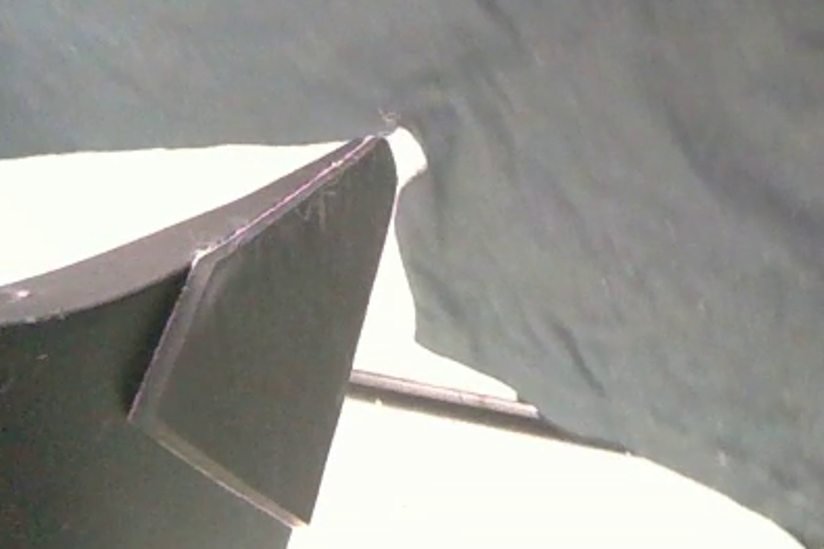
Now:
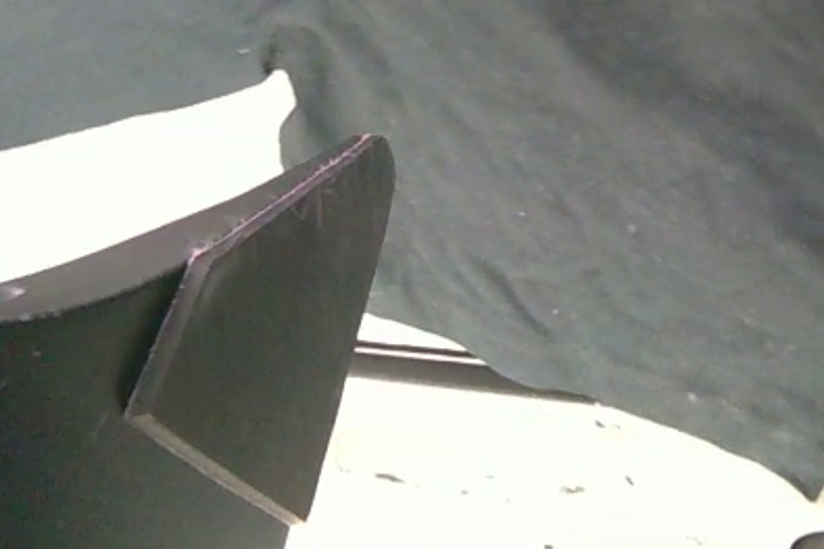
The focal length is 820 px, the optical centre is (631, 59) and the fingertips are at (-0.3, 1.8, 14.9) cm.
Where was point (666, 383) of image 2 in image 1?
[700, 443]
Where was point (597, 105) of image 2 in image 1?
[697, 206]
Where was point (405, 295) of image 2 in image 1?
[471, 339]
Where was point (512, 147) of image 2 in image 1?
[609, 228]
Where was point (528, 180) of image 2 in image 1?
[617, 258]
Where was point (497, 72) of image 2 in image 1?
[613, 166]
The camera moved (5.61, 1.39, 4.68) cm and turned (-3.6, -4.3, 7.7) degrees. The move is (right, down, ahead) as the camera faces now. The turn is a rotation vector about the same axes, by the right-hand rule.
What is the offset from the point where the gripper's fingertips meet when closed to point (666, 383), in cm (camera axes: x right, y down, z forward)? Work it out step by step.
Same point in image 1: (700, 443)
Lens distortion: small
Without the rotation = (700, 443) rotated by (3.6, 4.3, -7.7) degrees = (807, 369)
Shift in x = 807 − 666 = 141 px
Pixels from centre = 807 − 631 = 176 px
Depth = (focal length × move right − pixels from centre × move ahead) ÷ shift = (820 × 5.61 − 176 × 4.68) ÷ 141 = (4600.2 − 823.68) ÷ 141 = 3776.52 ÷ 141 = 26.8 cm
Right of the camera = (x − centre x) × depth ÷ focal length = (666 − 631) × 26.8 ÷ 820 = 1.1 cm
Down from the camera = (y − centre y) × depth ÷ focal length = (383 − 59) × 26.8 ÷ 820 = 10.6 cm
From the fingertips = (right, down, depth) − fingertips = (1.1, 10.6, 26.8) − (-0.3, 1.8, 14.9) = (1.4, 8.8, 11.9) cm
Between the fingers? no
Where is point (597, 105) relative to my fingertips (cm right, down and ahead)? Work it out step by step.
Same point in image 1: (697, 206)
Lens distortion: small
Without the rotation = (697, 206) rotated by (3.6, 4.3, -7.7) degrees = (774, 140)
Shift in x = 774 − 597 = 177 px
Pixels from centre = 774 − 631 = 143 px
Depth = (focal length × move right − pixels from centre × move ahead) ÷ shift = (820 × 5.61 − 143 × 4.68) ÷ 177 = (4600.2 − 669.24) ÷ 177 = 3930.96 ÷ 177 = 22.2 cm
Right of the camera = (x − centre x) × depth ÷ focal length = (597 − 631) × 22.2 ÷ 820 = -0.9 cm
Down from the camera = (y − centre y) × depth ÷ focal length = (105 − 59) × 22.2 ÷ 820 = 1.2 cm
From the fingertips = (right, down, depth) − fingertips = (-0.9, 1.2, 22.2) − (-0.3, 1.8, 14.9) = (-0.6, -0.6, 7.3) cm
Between the fingers? no
